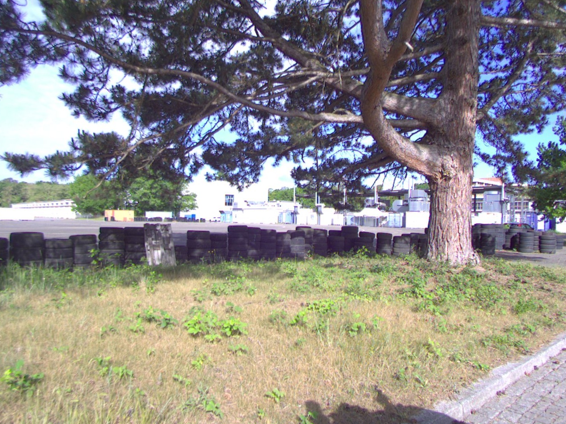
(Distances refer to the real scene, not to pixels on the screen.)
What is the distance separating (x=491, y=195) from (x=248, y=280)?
67955mm

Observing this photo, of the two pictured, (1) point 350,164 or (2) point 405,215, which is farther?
(2) point 405,215

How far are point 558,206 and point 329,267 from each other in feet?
80.4

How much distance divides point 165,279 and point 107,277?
61.7 inches

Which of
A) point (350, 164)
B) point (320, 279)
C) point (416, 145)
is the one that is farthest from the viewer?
point (350, 164)

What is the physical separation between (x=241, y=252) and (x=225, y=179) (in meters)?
2.31

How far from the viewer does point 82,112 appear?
7534 millimetres

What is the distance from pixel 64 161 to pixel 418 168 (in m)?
7.31

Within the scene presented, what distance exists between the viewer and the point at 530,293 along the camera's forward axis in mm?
7465

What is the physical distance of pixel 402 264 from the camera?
1012 cm

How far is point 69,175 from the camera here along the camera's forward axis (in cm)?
746

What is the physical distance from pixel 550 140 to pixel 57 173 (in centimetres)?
3599

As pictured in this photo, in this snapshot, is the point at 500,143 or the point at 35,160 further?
the point at 500,143

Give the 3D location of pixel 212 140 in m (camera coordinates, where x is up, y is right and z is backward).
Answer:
(1.91, -1.94, -11.44)

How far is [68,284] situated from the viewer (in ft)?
22.1

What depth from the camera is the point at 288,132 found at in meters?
10.9

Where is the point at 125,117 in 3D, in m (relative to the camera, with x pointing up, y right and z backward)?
(1.76, -3.08, -8.01)

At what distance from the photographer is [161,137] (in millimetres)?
8432

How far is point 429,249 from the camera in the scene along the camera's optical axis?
33.0 feet

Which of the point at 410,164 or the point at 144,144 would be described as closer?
the point at 144,144

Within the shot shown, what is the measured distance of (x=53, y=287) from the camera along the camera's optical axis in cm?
644

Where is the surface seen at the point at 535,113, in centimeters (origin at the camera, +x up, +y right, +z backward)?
(342, 912, -1556)

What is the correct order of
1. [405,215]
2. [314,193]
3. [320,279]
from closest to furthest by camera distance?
1. [320,279]
2. [314,193]
3. [405,215]
